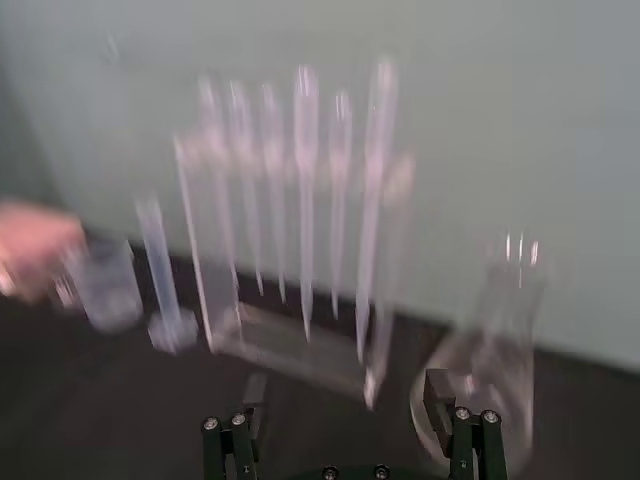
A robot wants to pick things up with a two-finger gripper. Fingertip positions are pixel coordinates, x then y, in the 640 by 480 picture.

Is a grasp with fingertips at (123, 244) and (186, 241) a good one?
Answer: No

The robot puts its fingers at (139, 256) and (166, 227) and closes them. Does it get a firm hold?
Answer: Yes

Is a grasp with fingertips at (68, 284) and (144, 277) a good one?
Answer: Yes

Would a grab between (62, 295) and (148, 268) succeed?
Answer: Yes

